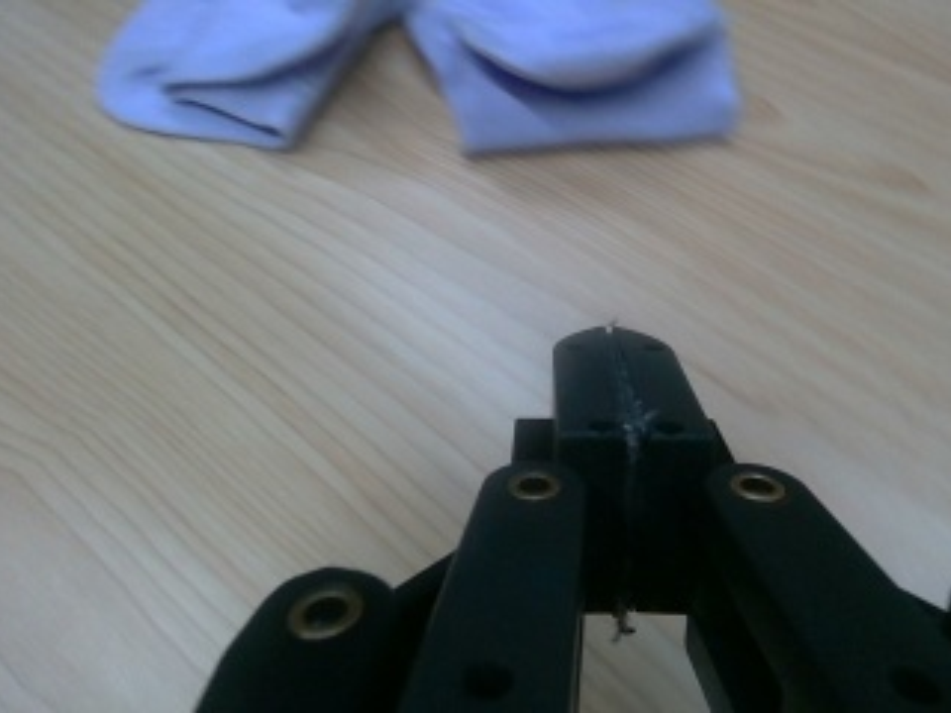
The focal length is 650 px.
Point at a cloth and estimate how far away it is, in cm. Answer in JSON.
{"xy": [221, 66], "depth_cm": 19.6}
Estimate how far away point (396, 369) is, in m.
0.157
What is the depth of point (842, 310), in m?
0.171
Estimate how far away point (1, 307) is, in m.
0.161
